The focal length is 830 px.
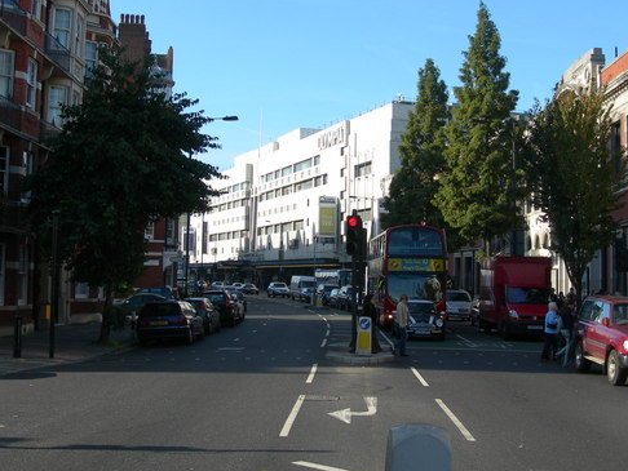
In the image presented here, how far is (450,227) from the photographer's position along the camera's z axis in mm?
48958

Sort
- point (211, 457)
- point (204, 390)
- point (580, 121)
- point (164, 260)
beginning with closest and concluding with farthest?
point (211, 457)
point (204, 390)
point (580, 121)
point (164, 260)

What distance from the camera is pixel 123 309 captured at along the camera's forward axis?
2661cm

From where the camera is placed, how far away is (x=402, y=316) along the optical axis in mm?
22230

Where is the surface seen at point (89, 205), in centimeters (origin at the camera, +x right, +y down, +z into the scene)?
(-655, -87, 2446)

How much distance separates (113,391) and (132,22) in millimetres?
46706

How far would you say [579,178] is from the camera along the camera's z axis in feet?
101

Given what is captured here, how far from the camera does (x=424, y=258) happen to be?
33.0 meters

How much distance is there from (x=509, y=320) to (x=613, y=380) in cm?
1412

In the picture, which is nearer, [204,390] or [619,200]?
[204,390]

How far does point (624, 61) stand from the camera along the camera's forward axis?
36.0m

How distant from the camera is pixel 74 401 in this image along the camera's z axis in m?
13.9

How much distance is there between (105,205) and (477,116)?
79.5ft

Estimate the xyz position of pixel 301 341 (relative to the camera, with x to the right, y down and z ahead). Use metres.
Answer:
(-0.41, 3.58, 28.31)

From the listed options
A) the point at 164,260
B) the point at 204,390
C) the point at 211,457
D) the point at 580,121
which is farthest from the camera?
the point at 164,260

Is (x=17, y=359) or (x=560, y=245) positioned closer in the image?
(x=17, y=359)

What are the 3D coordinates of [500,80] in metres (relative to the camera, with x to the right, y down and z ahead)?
(9.82, -8.15, 43.40)

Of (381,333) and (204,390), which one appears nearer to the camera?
(204,390)

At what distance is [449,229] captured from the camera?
49.1 m

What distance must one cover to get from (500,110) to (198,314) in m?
20.4

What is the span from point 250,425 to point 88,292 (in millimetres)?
28564

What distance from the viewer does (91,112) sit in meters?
25.0

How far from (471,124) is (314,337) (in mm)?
18211
